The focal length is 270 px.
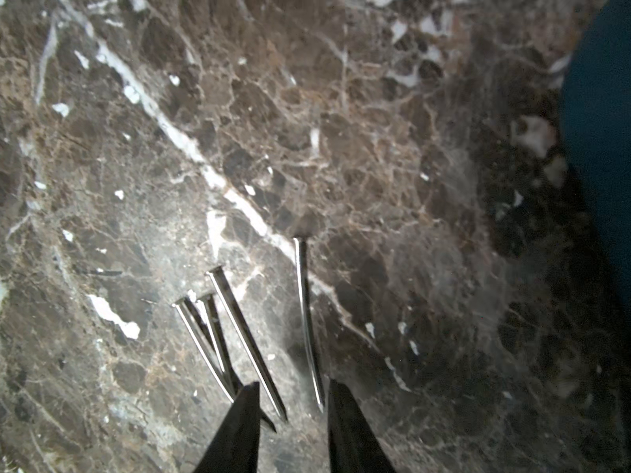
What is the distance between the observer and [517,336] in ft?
0.38

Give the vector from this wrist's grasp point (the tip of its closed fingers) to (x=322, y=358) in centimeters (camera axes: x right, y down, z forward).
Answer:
(1.1, -0.2, 2.4)

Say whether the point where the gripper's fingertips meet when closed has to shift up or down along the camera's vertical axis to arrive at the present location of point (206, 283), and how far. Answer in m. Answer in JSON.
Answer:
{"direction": "up", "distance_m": 0.032}

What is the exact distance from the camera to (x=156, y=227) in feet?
0.38

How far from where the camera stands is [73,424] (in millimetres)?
124

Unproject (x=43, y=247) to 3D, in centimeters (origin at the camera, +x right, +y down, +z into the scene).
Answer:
(-13.3, 0.5, 11.7)

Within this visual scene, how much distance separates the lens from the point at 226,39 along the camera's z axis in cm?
10.9

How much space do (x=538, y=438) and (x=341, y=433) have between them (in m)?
0.10

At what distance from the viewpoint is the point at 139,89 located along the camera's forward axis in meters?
0.11

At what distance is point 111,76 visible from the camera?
0.11 meters

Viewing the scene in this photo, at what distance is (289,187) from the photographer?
0.11 m

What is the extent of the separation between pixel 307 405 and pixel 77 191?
14.2 cm

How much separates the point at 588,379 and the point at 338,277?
0.10 m

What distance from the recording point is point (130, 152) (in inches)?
4.45

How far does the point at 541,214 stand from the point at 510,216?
1.1cm

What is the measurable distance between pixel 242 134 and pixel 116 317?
0.331 ft

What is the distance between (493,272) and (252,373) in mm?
110

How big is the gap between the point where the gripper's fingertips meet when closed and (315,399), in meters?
0.03

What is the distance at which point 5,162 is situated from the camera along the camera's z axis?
0.376 feet

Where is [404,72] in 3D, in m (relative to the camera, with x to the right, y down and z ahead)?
(0.034, -0.059, 0.109)

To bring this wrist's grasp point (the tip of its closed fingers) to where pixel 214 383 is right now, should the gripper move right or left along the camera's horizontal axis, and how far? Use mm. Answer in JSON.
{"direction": "left", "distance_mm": 39}

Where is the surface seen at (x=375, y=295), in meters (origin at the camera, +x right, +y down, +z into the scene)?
(0.025, 0.023, 0.115)
